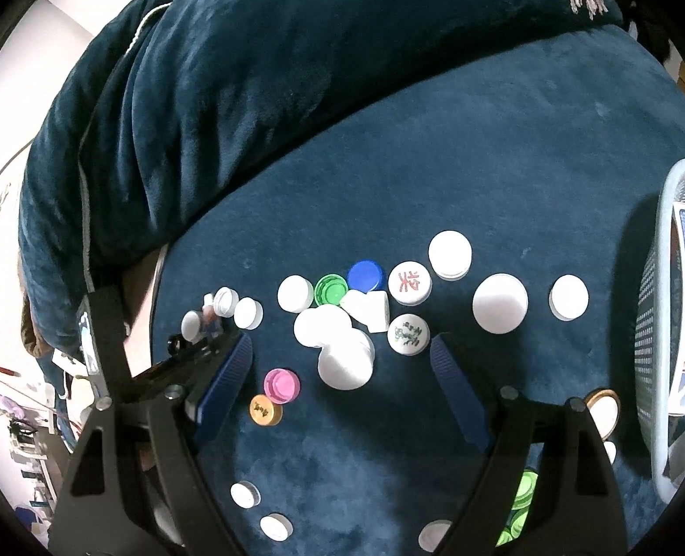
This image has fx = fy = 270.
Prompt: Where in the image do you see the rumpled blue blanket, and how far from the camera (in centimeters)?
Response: <209, 100>, 19 centimetres

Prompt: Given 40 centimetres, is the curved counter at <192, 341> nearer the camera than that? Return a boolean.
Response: I can't tell, because I don't see any curved counter.

